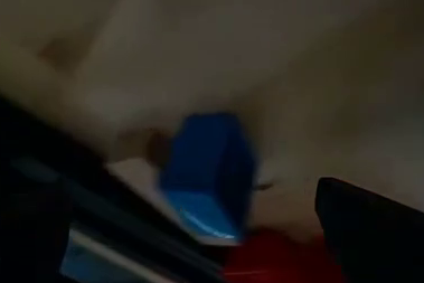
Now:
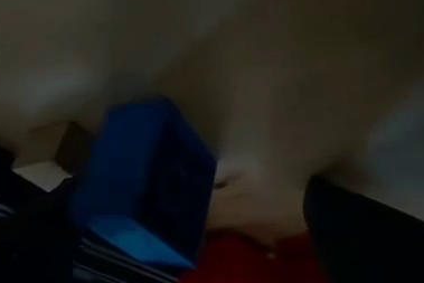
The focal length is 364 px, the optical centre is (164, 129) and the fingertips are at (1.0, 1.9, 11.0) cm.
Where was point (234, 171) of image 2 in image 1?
[276, 177]
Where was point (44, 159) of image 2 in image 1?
[136, 156]
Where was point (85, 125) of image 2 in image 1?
[164, 134]
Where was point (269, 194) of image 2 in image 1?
[303, 196]
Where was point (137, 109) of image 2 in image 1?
[210, 123]
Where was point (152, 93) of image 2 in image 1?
[222, 113]
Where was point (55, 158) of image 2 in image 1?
[145, 156]
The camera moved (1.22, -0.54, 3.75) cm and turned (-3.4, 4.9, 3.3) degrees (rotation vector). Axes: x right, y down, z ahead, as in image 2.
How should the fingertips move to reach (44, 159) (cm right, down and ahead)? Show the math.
Match in image 1: (136, 156)
Lens distortion: small
Corrected for the turn = (136, 156) rotated by (3.4, -4.9, -3.3) degrees = (106, 137)
Parallax in x = 106 - 44 = 62 px
Pixels from centre = 106 - 164 = -58 px
Depth = (focal length * move right - pixels from centre * move ahead) / parallax = (364 * 1.22 - (-58) * 3.75) / 62 = (444.08 - (-217.5)) / 62 = 661.58 / 62 = 10.7 cm
Right of the camera = (x - centre x) * depth / focal length = (44 - 164) * 10.7 / 364 = -3.5 cm
Down from the camera = (y - centre y) * depth / focal length = (159 - 129) * 10.7 / 364 = 0.9 cm
Offset = (right, down, depth) - fingertips = (-3.5, 0.9, 10.7) - (1.0, 1.9, 11.0) = (-4.5, -1.0, -0.3) cm
Between the fingers? maybe
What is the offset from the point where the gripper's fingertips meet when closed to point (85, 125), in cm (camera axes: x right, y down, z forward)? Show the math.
Match in image 1: (164, 134)
Lens distortion: small
Corrected for the turn = (164, 134) rotated by (3.4, -4.9, -3.3) degrees = (132, 113)
Parallax in x = 132 - 85 = 47 px
Pixels from centre = 132 - 164 = -32 px
Depth = (focal length * move right - pixels from centre * move ahead) / parallax = (364 * 1.22 - (-32) * 3.75) / 47 = (444.08 - (-120)) / 47 = 564.08 / 47 = 12.0 cm
Right of the camera = (x - centre x) * depth / focal length = (85 - 164) * 12.0 / 364 = -2.6 cm
Down from the camera = (y - centre y) * depth / focal length = (125 - 129) * 12.0 / 364 = -0.1 cm
Offset = (right, down, depth) - fingertips = (-2.6, -0.1, 12.0) - (1.0, 1.9, 11.0) = (-3.6, -2.0, 1.0) cm
Between the fingers? no
